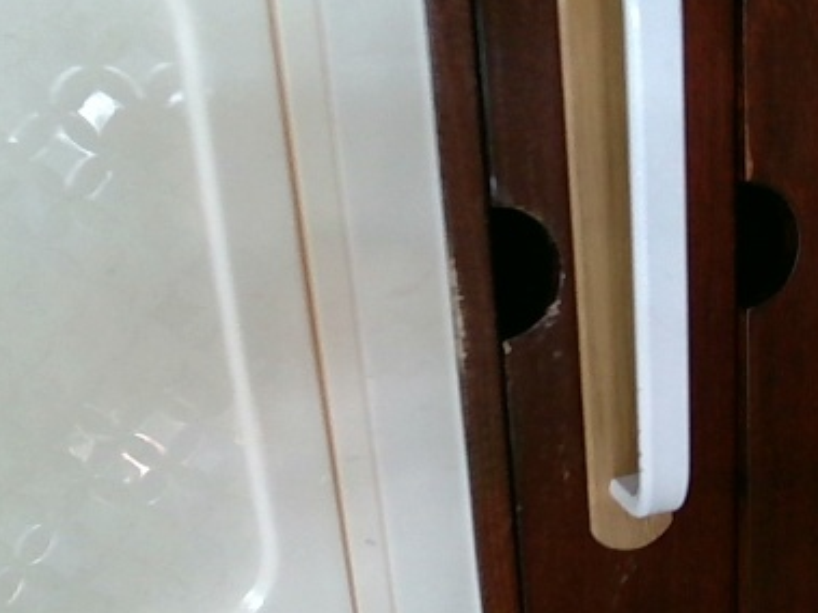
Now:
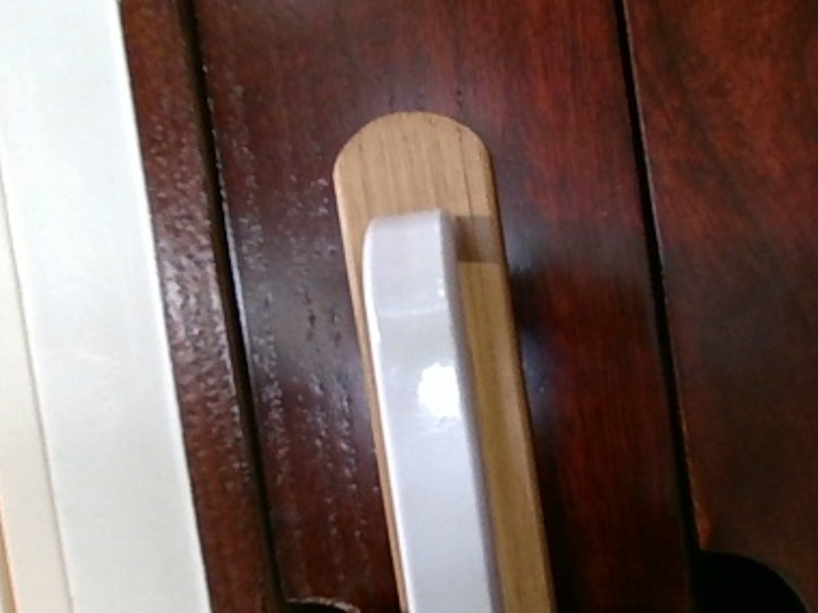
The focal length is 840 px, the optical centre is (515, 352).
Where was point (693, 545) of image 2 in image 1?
[740, 177]
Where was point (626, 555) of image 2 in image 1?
[704, 182]
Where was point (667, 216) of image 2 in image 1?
out of view
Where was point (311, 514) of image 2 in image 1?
[514, 146]
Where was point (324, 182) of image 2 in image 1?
out of view
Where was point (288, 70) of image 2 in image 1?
out of view
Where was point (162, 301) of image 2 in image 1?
out of view
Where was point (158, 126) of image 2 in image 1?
out of view
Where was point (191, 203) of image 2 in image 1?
out of view
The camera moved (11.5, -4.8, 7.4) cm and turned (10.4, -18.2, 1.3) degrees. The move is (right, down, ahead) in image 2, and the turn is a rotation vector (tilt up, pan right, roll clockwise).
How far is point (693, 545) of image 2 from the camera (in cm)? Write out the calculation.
In image 1: (740, 177)
Lens distortion: small
With the camera's turn undone = (740, 177) rotated by (-10.4, 18.2, -1.3) degrees = (1052, 310)
Shift in x = 1052 - 693 = 359 px
Pixels from centre = 1052 - 515 = 537 px
Depth = (focal length * move right - pixels from centre * move ahead) / shift = (840 * 11.5 - 537 * 7.4) / 359 = (9660 - 3973.8) / 359 = 5686.2 / 359 = 15.8 cm
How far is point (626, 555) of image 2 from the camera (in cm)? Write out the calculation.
In image 1: (704, 182)
Lens distortion: small
With the camera's turn undone = (704, 182) rotated by (-10.4, 18.2, -1.3) degrees = (1007, 318)
Shift in x = 1007 - 626 = 381 px
Pixels from centre = 1007 - 515 = 492 px
Depth = (focal length * move right - pixels from centre * move ahead) / shift = (840 * 11.5 - 492 * 7.4) / 381 = (9660 - 3640.8) / 381 = 6019.2 / 381 = 15.8 cm
